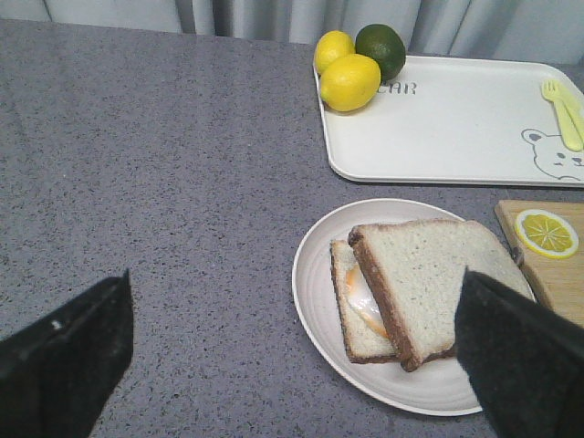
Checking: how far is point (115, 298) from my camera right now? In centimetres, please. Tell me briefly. The depth is 9.3 cm.
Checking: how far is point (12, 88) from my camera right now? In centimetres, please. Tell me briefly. The depth is 54.5 cm.
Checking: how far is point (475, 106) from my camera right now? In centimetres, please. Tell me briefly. The depth is 60.7 cm.
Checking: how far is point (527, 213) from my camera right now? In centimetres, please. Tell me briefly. The depth is 44.5 cm.
